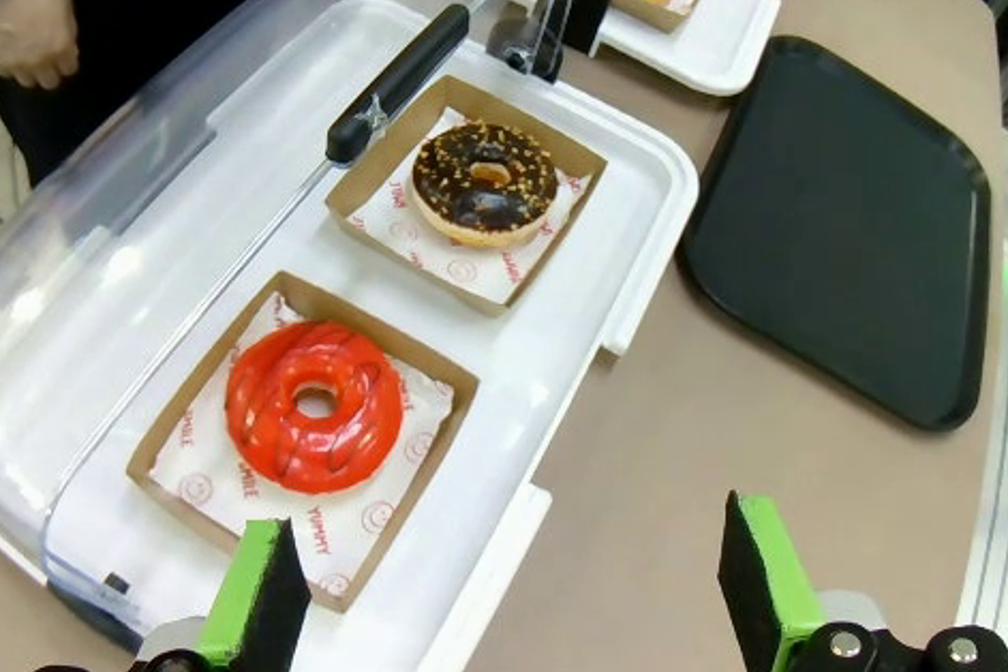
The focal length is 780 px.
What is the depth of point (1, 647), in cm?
32.9
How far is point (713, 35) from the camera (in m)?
0.636
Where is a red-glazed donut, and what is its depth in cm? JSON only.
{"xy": [307, 452], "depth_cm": 36.8}
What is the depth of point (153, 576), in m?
0.353
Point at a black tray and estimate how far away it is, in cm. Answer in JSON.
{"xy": [840, 227], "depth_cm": 55.5}
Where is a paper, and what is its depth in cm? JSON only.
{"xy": [482, 270], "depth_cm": 47.8}
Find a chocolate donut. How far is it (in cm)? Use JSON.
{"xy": [482, 174], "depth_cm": 48.7}
